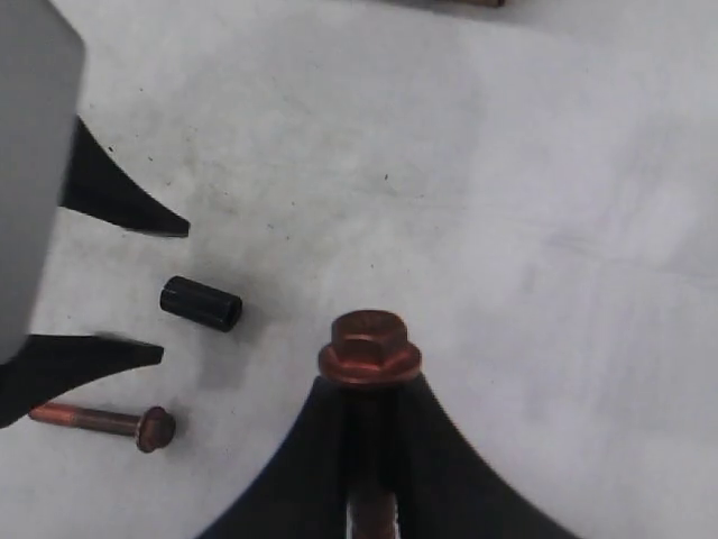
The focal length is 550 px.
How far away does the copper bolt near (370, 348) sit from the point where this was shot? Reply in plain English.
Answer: 10.0 cm from the camera.
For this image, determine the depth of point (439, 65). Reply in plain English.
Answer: I'd estimate 26.2 cm.
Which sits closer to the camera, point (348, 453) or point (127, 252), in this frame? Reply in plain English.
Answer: It looks like point (348, 453) is nearer.
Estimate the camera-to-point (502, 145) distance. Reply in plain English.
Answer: About 25.2 cm.
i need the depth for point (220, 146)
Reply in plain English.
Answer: It's about 27.1 cm away.
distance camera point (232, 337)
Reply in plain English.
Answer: 25.5 cm, roughly.
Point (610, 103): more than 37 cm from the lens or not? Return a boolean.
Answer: false
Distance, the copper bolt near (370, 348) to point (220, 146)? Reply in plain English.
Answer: I'd say 19.7 cm.
